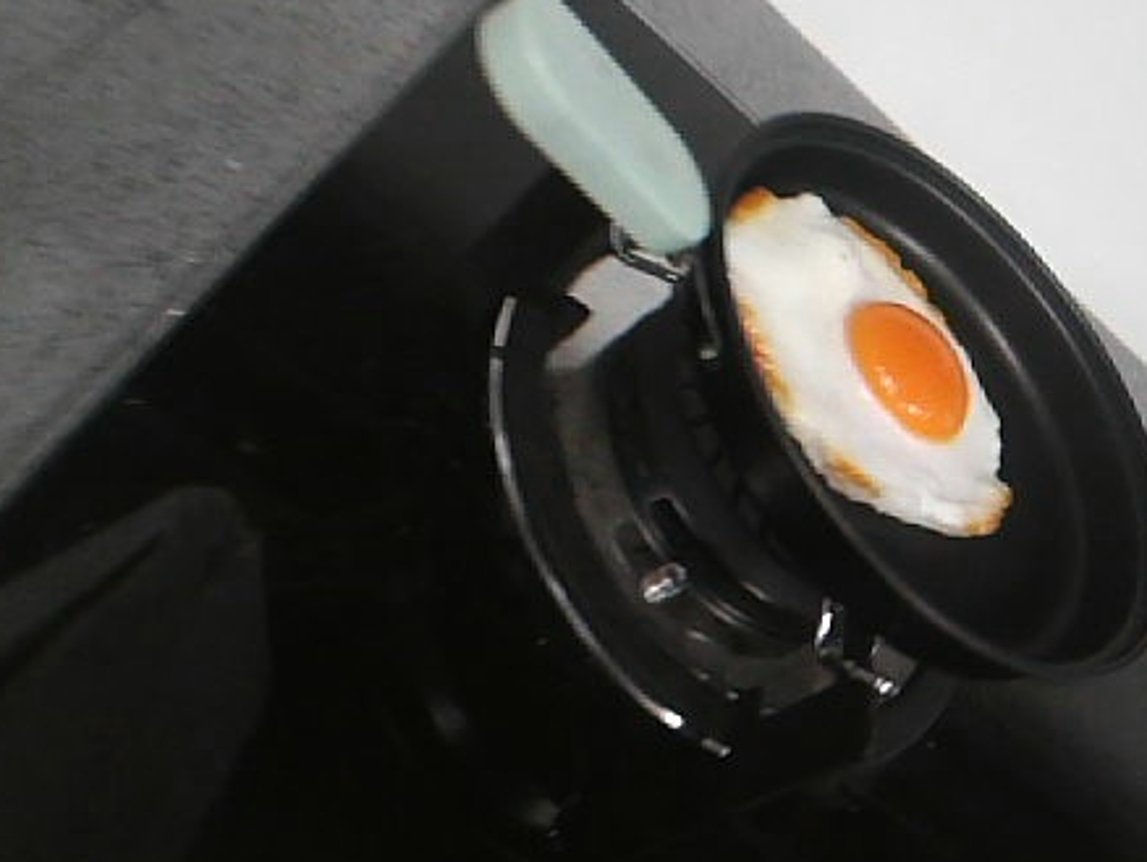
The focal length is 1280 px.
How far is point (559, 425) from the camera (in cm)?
33.4
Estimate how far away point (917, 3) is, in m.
0.57
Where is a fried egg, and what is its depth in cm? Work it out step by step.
Pixel: (870, 365)
Edges: (753, 191), (965, 535)
Size in the image = sqrt((965 - 753)^2 + (535 - 191)^2) = 404 px
Real size: about 10.6 cm
Distance = focal length * real size / size in the image = 1280 * 10.6 / 404 = 33.6 cm
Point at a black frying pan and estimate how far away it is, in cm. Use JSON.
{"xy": [1074, 504], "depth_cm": 38.1}
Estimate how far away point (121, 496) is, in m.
0.26
